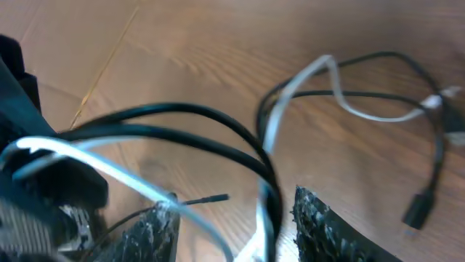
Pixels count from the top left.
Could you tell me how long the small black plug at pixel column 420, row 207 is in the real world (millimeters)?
35 millimeters.
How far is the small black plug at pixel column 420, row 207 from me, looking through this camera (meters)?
0.201 meters.
